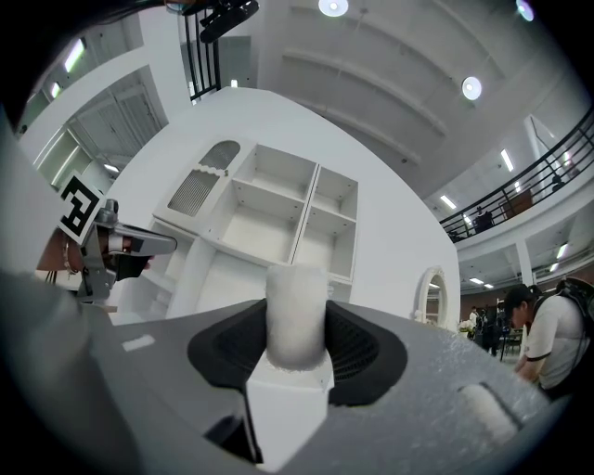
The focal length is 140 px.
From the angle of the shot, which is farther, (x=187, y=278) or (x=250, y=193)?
(x=250, y=193)

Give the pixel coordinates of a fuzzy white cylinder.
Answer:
[294, 305]

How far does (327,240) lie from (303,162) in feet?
1.65

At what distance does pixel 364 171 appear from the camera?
1.20m

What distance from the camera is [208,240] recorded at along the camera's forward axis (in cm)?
52.8

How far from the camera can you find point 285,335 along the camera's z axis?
0.09 metres

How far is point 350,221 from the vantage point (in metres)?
0.68

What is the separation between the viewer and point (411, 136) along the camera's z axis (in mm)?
2949

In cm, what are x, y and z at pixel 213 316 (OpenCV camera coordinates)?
(-4.9, 4.9, 6.9)

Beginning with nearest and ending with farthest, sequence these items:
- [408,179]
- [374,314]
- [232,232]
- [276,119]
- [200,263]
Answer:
[374,314], [200,263], [232,232], [276,119], [408,179]

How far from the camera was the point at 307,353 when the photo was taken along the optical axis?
87 mm

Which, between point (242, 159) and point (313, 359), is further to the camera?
point (242, 159)

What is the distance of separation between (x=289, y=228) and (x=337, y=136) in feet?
4.12

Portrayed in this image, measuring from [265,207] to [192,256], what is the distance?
458 millimetres

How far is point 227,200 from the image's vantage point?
66.3 centimetres

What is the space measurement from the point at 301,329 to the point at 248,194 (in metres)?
0.73

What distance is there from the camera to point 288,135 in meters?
1.15

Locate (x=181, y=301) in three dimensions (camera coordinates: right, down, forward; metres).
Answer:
(-0.476, 0.284, 0.453)
